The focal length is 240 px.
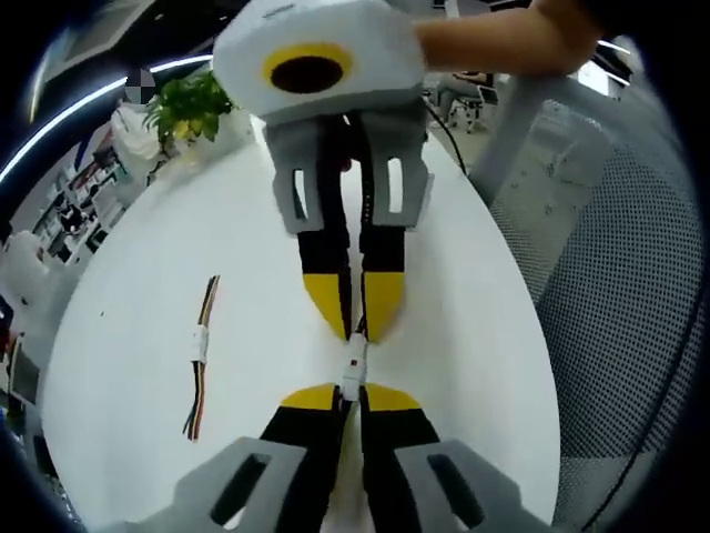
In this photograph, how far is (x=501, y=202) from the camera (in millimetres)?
208

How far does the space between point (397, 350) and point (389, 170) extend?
105 millimetres

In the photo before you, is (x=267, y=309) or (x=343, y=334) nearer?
(x=343, y=334)

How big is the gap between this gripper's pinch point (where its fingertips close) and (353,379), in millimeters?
11

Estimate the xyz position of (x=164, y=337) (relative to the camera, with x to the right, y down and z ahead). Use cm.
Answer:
(-19.5, 6.4, 17.9)

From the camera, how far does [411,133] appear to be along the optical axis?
0.092m

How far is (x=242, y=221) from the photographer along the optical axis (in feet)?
0.889

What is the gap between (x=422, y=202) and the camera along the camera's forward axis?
0.342 feet

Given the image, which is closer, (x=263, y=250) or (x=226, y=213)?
(x=263, y=250)

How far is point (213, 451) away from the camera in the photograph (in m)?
0.108

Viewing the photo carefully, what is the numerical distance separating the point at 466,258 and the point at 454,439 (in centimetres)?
13.6

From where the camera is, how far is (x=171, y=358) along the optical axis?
16.2 cm

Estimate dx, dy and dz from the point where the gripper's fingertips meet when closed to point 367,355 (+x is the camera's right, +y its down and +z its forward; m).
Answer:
(0.012, 0.000, 0.018)

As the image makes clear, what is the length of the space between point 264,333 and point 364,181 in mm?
128

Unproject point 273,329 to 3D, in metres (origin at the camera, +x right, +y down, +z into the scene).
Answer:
(-0.060, 0.040, 0.166)

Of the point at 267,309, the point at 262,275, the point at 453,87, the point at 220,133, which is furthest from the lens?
the point at 453,87

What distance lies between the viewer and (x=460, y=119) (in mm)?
2660

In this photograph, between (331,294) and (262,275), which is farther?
(262,275)

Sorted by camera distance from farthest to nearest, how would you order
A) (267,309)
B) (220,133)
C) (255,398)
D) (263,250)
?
(220,133) > (263,250) > (267,309) > (255,398)

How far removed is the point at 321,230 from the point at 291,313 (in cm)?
8.2

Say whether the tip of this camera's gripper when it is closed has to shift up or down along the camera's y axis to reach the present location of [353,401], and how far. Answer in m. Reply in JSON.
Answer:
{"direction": "down", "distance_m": 0.021}

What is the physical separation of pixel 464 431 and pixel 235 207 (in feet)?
1.189

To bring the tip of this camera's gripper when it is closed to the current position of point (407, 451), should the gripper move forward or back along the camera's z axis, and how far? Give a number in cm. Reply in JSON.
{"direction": "back", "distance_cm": 7.2}

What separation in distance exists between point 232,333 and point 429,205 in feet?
0.720

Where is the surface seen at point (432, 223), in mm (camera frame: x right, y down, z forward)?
(73, -48, 206)

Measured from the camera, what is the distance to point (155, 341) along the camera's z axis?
0.580 ft

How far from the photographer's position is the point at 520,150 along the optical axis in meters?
0.172
